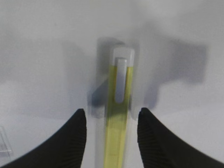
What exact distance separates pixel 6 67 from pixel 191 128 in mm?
144

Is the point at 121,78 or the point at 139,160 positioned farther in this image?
the point at 139,160

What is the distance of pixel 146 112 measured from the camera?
0.11 meters

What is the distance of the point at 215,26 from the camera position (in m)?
0.11

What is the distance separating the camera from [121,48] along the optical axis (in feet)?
0.35

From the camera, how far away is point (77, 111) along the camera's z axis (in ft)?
0.36

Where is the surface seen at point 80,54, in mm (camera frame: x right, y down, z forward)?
(-22, -16, 116)

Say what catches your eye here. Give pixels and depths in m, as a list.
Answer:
- yellow knife [117, 119]: 0.124 m

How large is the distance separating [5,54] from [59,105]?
0.163ft

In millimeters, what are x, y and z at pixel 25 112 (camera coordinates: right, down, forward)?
(-66, 27, 132)

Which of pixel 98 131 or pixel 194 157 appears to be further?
pixel 98 131

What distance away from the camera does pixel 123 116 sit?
0.12m

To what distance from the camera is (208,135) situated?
137mm

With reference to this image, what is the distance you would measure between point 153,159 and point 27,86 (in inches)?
3.79

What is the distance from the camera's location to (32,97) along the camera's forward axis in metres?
0.13

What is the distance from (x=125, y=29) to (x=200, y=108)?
0.08 metres

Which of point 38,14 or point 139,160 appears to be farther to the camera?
point 139,160

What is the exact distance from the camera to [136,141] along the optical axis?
13.9 cm
